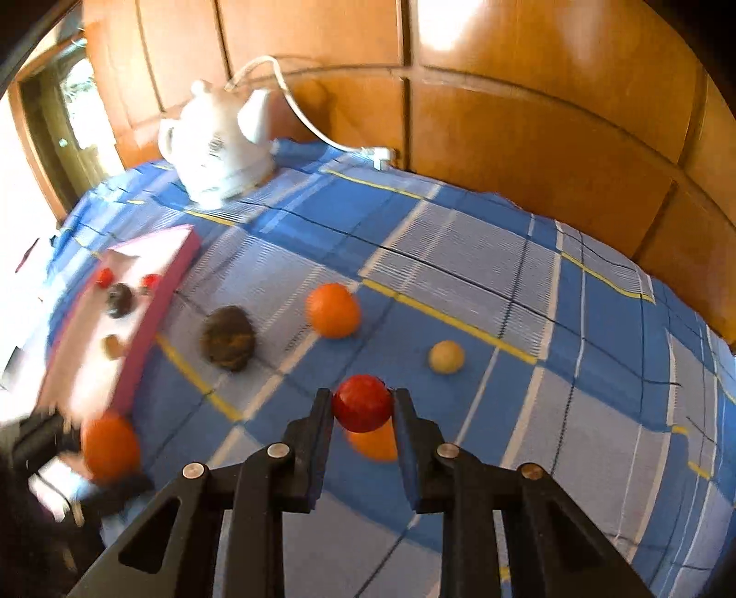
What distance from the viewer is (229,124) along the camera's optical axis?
0.914 feet

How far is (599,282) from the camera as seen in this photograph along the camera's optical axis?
9.28 inches

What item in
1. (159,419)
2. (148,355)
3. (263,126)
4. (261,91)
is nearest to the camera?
(159,419)

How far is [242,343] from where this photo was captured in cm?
19.5

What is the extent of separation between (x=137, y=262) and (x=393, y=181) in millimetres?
383

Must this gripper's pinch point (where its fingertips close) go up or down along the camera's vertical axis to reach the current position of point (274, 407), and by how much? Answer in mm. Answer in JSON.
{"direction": "down", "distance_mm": 25}

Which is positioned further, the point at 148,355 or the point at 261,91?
the point at 261,91

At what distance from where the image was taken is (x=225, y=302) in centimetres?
24.2

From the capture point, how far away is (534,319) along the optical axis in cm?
21.6

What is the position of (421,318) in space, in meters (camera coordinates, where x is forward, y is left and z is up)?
(0.226, -0.048, 0.002)

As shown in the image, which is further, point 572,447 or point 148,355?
point 148,355

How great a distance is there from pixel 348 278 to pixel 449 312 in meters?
0.094

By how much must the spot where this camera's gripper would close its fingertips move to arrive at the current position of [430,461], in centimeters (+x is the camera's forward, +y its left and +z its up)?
(-5.0, -2.0, -0.7)

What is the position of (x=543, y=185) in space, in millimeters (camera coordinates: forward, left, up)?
(289, -243, 182)

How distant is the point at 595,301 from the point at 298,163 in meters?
0.465

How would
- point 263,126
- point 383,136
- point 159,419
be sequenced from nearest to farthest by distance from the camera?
point 159,419 → point 263,126 → point 383,136

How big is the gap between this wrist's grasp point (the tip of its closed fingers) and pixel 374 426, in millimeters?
18

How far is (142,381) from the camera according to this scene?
19.5 cm

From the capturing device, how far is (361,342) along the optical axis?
0.217m

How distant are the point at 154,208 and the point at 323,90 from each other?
14.38 inches

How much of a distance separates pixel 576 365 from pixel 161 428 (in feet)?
1.132

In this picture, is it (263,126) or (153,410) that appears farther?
(263,126)

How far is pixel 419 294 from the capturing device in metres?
0.239

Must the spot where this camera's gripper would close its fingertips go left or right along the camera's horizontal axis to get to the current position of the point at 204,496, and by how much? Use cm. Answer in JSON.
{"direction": "left", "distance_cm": 4.5}

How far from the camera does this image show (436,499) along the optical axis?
6.6 centimetres

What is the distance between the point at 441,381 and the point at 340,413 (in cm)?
10.6

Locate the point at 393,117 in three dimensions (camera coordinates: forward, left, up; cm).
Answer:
(33.2, -4.5, 29.6)
